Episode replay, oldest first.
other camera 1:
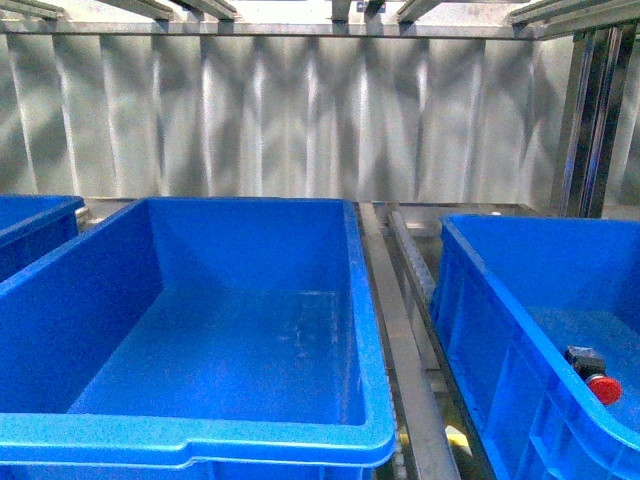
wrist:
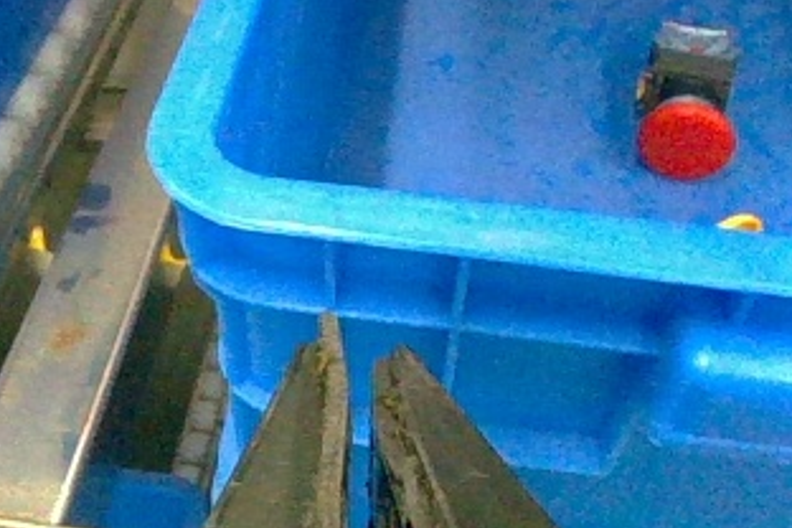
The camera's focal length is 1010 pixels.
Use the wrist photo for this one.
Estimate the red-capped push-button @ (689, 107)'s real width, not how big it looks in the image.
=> Approx. 3.9 centimeters
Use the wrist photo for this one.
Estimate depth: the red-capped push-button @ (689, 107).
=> Approx. 43.3 centimeters
